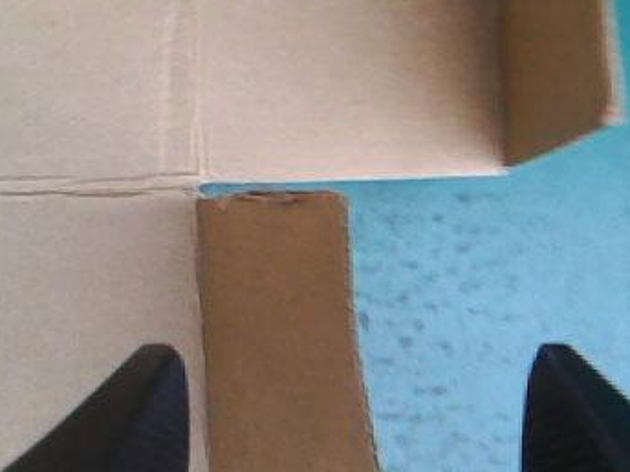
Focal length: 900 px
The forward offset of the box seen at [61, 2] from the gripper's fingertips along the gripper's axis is 0.153 m.
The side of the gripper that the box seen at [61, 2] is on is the left.
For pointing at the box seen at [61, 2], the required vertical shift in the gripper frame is up.
